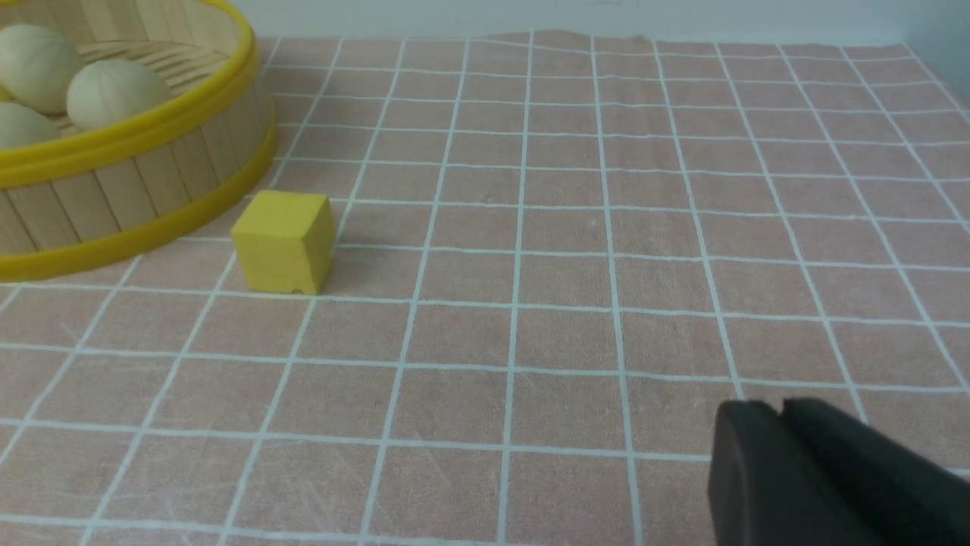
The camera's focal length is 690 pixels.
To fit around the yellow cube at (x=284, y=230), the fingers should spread 4.7 centimetres.
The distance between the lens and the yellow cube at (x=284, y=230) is 31.8 centimetres.
